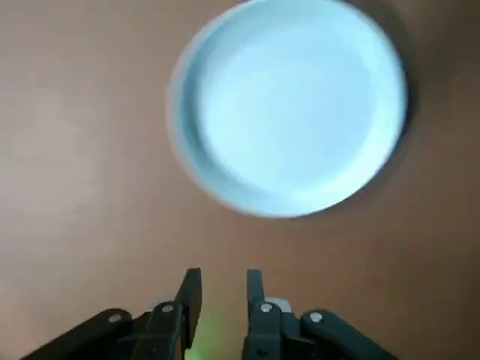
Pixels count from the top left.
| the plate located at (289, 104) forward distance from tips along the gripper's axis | 9.7 centimeters |
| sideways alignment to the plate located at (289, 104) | right: 4.9 centimeters |
